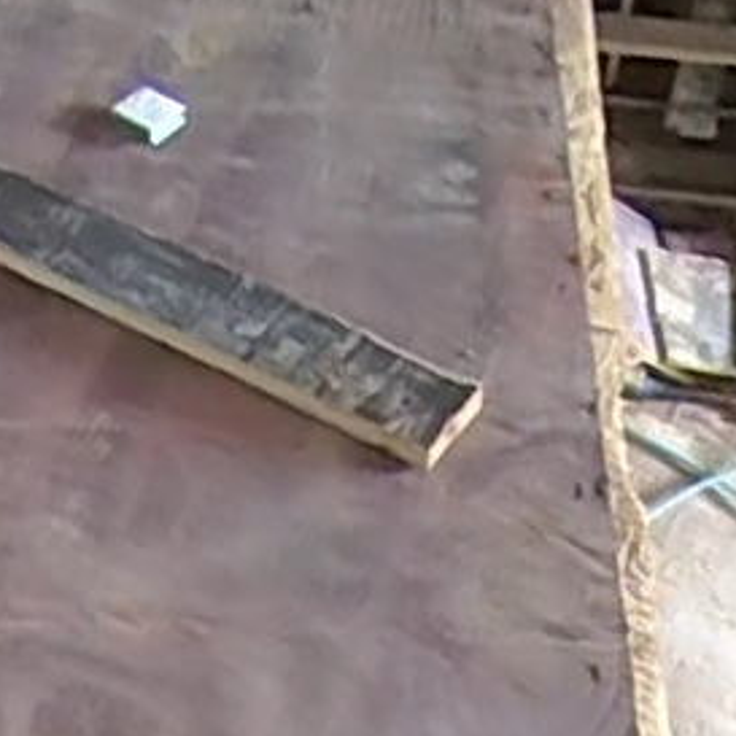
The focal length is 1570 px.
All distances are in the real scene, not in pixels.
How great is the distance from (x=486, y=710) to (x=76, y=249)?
0.943 feet

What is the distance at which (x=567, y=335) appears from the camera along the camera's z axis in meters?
0.70

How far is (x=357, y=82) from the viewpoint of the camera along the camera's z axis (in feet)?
2.75

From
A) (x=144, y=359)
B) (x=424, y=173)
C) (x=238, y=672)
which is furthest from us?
(x=424, y=173)

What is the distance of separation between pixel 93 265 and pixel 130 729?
23.1cm

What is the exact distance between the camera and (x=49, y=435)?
2.177ft

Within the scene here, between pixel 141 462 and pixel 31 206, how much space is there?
0.515 feet

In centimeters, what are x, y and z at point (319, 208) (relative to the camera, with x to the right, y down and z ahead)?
(-2.4, -7.7, 77.7)

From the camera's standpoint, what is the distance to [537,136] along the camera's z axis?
0.81 metres

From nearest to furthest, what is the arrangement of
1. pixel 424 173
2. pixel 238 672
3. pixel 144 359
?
pixel 238 672 < pixel 144 359 < pixel 424 173

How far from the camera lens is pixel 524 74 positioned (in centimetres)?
84.2

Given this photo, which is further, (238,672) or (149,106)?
(149,106)

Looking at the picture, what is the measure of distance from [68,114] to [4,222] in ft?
0.31

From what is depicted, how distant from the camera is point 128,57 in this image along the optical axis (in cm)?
84.1

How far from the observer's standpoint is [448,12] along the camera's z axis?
2.904 ft

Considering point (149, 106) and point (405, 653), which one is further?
point (149, 106)

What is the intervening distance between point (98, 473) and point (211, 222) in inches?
6.55

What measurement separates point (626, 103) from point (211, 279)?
139.7cm

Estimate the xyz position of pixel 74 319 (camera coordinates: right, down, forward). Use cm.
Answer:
(-13.1, -2.1, 70.5)

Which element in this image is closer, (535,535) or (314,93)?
(535,535)

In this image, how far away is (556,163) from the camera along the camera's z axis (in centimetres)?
79.3

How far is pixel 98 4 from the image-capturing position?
2.850 ft

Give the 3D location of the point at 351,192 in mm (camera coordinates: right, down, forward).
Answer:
(-8, -85, 781)
